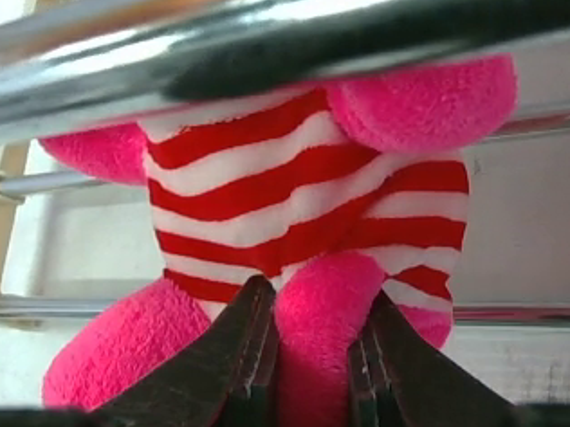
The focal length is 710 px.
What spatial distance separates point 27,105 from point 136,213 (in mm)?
273

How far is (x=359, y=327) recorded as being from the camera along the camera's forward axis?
10.9cm

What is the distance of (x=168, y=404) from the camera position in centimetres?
8.0

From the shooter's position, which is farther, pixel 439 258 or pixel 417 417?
pixel 439 258

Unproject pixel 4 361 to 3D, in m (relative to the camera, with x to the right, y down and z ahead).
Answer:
(-0.139, 0.073, 0.359)

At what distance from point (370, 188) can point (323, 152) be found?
0.012 meters

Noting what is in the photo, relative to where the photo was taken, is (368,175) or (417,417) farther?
(368,175)

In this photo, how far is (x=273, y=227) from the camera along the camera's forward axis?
134 millimetres

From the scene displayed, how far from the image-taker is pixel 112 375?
15.4 centimetres

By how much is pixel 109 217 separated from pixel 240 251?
8.34 inches

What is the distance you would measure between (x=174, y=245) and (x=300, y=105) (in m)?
0.047

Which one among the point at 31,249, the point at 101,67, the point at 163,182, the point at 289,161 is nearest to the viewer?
the point at 101,67

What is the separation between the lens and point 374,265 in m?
0.127

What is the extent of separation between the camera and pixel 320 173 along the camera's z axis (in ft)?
0.415

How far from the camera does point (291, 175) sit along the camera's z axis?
0.129 m

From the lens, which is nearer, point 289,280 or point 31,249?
point 289,280

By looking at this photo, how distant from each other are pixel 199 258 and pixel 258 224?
0.070 ft

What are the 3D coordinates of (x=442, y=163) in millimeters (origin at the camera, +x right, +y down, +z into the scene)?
(31, -10, 137)

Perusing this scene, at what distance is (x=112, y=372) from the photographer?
15.4 centimetres

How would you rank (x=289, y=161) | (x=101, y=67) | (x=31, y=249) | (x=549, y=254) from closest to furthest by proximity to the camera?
(x=101, y=67) < (x=289, y=161) < (x=549, y=254) < (x=31, y=249)

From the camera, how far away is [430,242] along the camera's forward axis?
0.444ft

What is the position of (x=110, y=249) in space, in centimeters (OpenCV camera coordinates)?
(-8.0, 1.7, 33.3)

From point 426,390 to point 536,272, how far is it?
0.146 m
